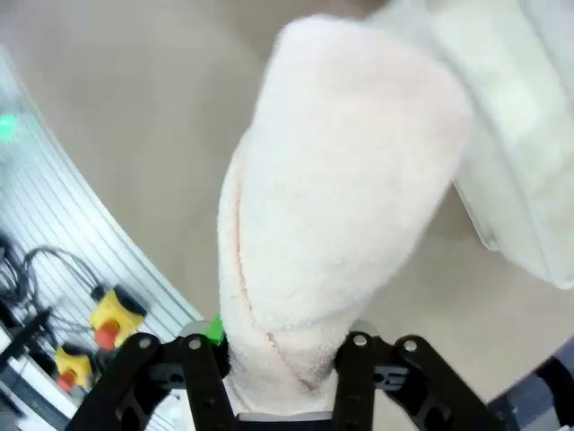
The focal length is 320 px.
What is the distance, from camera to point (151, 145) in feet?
0.990

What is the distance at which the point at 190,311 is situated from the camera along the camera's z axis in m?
0.525

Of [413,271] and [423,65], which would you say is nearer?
[423,65]

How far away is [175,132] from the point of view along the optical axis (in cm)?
29.8

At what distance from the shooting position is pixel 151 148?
30.2 cm

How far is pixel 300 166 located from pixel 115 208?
1.017 ft

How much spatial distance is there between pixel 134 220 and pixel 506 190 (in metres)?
0.353

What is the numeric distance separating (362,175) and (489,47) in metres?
0.313

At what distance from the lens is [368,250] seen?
0.269 feet

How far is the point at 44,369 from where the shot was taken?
0.557 metres

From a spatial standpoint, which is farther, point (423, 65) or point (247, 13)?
point (247, 13)

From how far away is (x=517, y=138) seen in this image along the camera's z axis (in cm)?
28.6

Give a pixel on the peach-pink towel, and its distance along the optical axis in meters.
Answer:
[332, 224], 0.080 meters

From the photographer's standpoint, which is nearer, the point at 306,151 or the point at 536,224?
the point at 306,151

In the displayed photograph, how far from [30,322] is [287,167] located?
61.1 cm

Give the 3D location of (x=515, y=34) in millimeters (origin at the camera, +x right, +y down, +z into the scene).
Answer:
(248, -204, 249)

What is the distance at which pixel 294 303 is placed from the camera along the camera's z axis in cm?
8.8

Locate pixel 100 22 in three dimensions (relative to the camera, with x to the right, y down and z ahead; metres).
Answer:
(-0.199, -0.211, 0.259)
